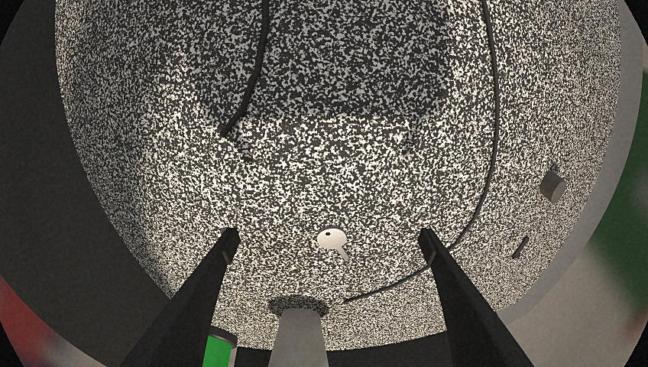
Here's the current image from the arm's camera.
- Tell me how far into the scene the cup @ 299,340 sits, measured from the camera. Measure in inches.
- About 8.0 inches
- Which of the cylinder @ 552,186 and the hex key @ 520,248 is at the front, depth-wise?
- The cylinder
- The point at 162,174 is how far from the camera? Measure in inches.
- About 5.8 inches
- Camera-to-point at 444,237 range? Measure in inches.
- About 7.4 inches
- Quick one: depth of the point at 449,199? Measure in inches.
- About 6.5 inches
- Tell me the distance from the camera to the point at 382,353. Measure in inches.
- About 16.7 inches
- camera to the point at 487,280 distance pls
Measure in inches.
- About 9.8 inches
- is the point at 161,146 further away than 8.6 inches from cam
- No
